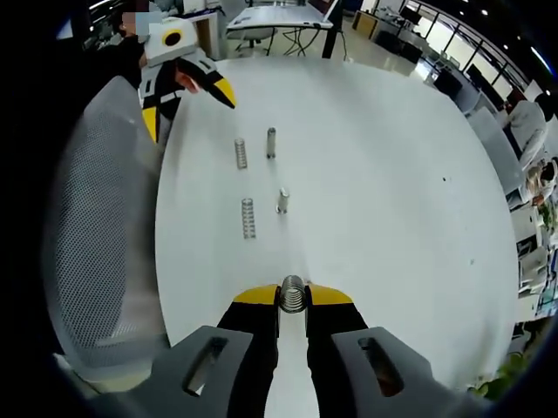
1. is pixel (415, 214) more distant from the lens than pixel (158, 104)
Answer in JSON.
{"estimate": true}
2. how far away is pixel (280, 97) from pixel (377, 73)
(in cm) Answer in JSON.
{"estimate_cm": 43.3}
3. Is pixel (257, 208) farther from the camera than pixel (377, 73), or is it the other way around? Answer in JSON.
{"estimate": "pixel (377, 73)"}
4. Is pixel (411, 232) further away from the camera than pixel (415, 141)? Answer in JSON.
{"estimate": false}
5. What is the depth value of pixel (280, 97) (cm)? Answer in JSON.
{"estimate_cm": 34.8}
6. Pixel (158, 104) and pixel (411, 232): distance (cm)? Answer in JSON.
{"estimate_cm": 42.3}
